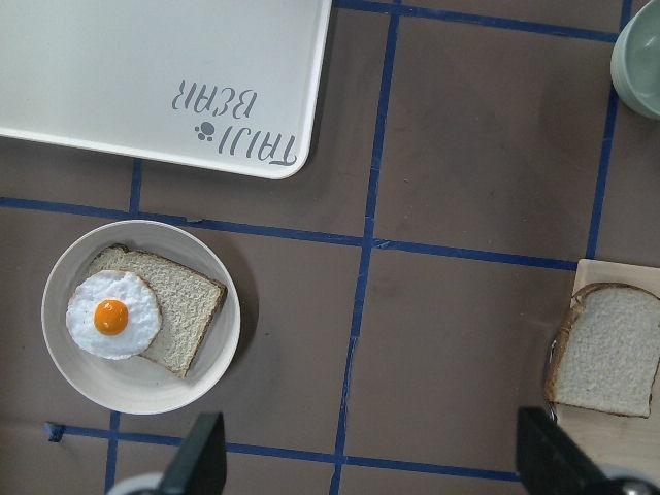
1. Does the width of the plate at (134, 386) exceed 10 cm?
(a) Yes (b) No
(a)
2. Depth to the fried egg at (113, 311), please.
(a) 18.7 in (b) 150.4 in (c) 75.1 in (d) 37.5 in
(a)
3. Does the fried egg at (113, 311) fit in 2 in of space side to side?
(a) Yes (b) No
(b)
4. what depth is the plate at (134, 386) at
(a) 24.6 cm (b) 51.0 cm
(b)
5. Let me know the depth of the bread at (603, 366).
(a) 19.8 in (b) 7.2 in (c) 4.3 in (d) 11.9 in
(a)
